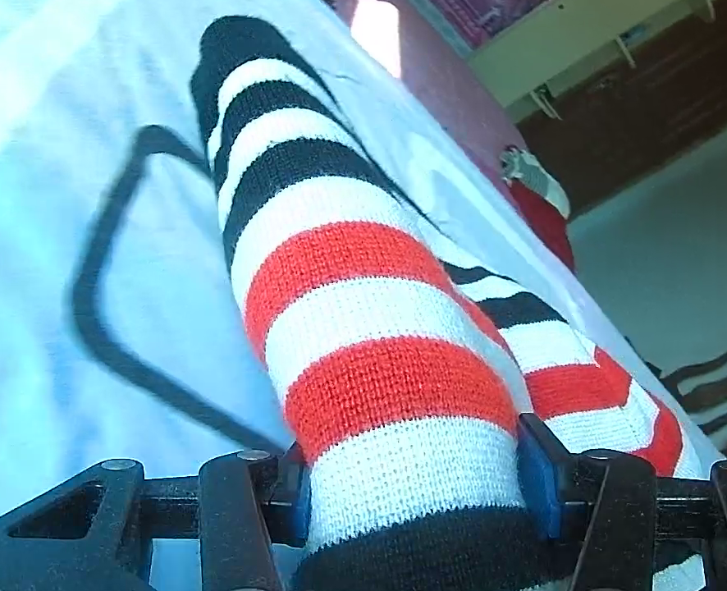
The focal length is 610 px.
distance camera pixel <710, 373>
Report lengths in feet. Just the number.
8.5
distance camera pixel <468, 58>
Report lengths in feet. Just the number.
8.6
distance camera pixel <538, 38>
Report lengths in feet. Just the number.
8.3
